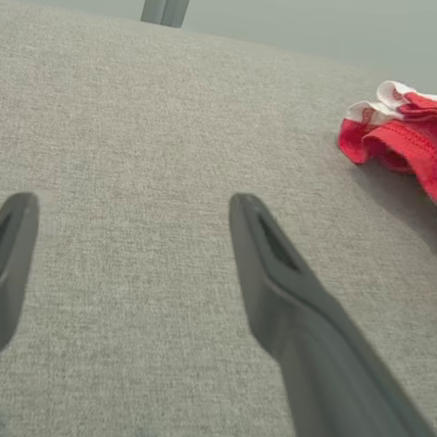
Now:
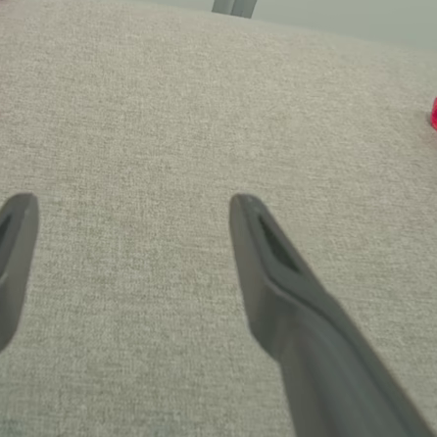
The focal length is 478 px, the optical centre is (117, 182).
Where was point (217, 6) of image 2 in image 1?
[145, 13]
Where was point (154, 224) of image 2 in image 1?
hidden
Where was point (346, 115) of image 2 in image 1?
[249, 137]
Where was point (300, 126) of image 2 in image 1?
[197, 152]
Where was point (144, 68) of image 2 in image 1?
[32, 85]
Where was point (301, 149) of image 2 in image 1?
[194, 179]
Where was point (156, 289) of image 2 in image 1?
out of view
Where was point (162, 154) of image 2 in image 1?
[33, 189]
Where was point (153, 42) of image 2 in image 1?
[49, 55]
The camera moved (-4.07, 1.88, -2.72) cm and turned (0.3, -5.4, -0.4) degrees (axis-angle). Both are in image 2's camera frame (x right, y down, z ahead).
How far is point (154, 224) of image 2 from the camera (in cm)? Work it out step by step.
Match in image 1: hidden, so can't triangulate
Depth ≈ 21.2 cm
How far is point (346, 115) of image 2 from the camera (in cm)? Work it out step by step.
Match in image 1: (249, 137)
Lens distortion: small
Corrected for the turn = (249, 137) rotated by (-0.3, 5.4, 0.4) degrees = (299, 139)
Parallax in x = 299 − 346 = -47 px
Pixels from centre = 299 − 117 = 182 px
Depth = (focal length × move right − pixels from centre × move ahead) ÷ parallax = (478 × (-4.07) − 182 × (-2.72)) ÷ (-47) = (-1945.46 − (-495.04)) ÷ (-47) = -1450.42 ÷ (-47) = 30.9 cm
